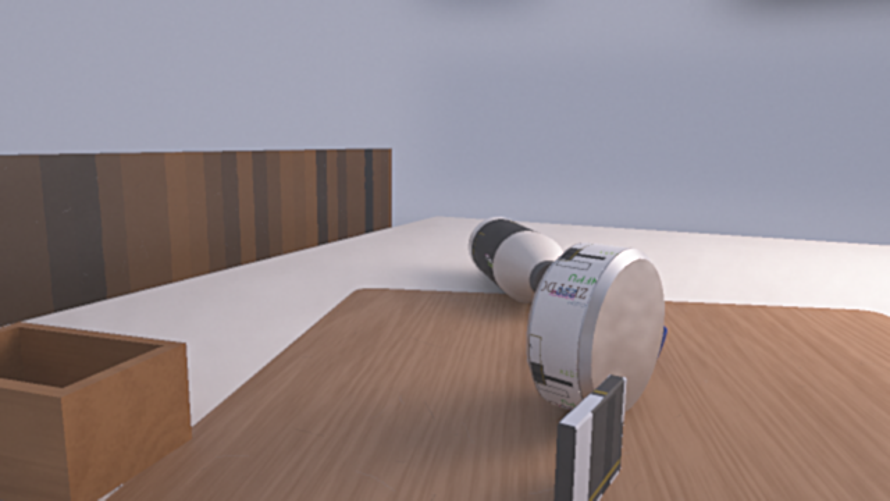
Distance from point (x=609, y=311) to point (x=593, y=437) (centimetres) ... 7.5
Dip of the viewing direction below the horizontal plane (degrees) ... 10
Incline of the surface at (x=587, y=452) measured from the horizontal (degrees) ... 90
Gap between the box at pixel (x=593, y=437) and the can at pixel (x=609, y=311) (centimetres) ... 2.0
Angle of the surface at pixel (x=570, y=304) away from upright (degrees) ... 29
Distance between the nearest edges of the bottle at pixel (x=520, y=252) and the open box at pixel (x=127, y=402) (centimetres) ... 26.9
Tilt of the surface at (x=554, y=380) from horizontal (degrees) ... 67
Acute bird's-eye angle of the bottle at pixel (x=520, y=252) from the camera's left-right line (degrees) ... 80
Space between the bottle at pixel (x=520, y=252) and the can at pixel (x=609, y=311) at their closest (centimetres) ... 12.2
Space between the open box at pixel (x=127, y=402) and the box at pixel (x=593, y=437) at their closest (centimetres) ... 16.6
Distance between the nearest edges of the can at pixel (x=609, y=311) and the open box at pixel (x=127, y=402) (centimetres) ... 15.5
